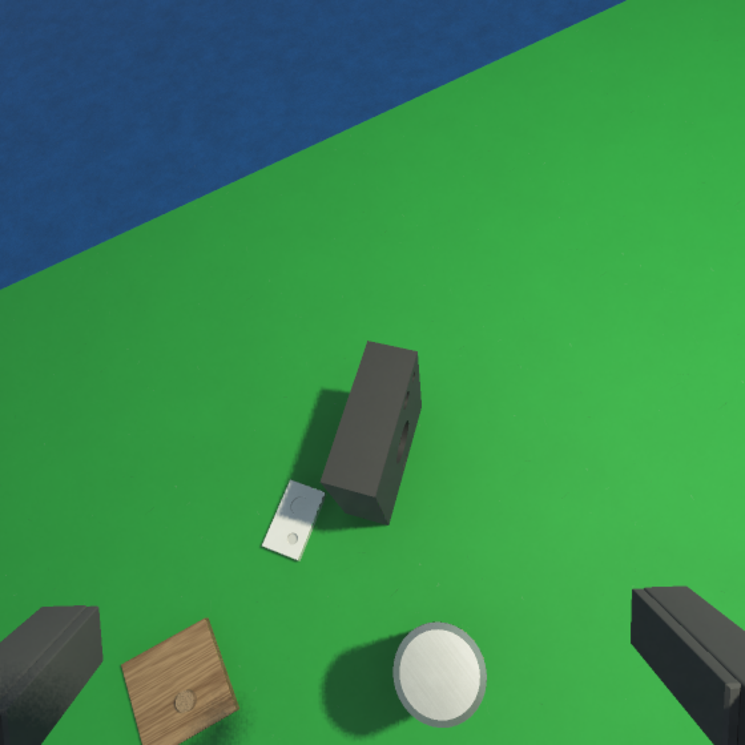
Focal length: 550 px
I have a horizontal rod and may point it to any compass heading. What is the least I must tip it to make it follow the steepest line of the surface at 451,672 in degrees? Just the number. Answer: 0
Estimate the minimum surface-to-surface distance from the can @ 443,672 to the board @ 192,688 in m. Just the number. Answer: 0.13
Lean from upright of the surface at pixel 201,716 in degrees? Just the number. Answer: 90
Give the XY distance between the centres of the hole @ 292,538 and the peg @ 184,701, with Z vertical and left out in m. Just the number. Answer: 0.14
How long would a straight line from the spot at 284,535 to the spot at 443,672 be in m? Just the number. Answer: 0.20
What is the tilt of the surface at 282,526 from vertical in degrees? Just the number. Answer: 90
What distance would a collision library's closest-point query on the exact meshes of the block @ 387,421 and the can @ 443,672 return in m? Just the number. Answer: 0.08
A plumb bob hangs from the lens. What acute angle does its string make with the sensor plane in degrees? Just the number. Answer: 64
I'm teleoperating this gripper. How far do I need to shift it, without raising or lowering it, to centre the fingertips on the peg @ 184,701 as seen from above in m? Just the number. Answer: 0.19
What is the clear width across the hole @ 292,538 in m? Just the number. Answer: 0.01
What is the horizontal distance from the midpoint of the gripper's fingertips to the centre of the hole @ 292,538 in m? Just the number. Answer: 0.13
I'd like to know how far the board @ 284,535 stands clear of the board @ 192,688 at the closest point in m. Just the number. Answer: 0.07
